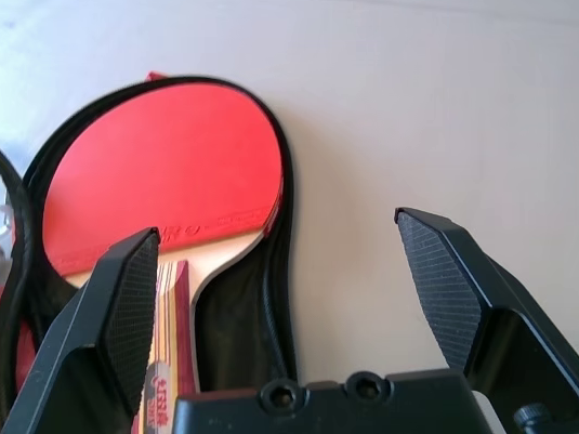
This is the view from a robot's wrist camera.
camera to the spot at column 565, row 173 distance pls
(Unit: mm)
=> approx. 236 millimeters
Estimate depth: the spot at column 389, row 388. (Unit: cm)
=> approx. 6.6 centimeters
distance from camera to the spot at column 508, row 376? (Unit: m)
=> approx. 0.086 meters
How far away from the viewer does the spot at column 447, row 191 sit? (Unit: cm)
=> approx. 23.7 centimeters
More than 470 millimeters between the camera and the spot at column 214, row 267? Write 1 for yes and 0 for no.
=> 0
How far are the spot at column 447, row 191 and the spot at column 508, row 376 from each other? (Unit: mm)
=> approx. 164 millimeters
